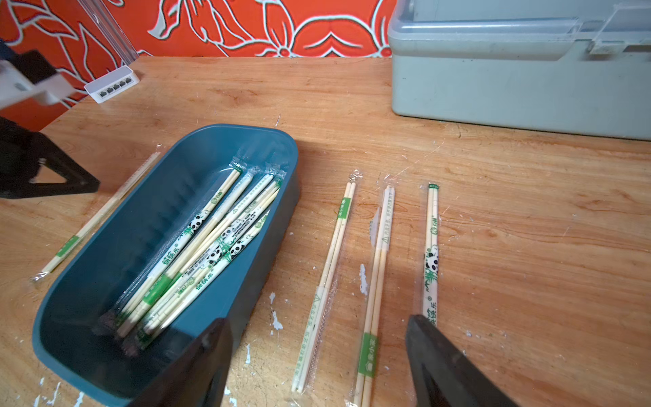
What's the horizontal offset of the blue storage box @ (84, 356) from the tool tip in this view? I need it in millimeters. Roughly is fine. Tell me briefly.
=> Maybe 187 millimetres left.
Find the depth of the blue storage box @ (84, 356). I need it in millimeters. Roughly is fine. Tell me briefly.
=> 181 millimetres from the camera.
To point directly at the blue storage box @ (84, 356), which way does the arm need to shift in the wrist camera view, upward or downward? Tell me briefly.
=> The gripper should go down.
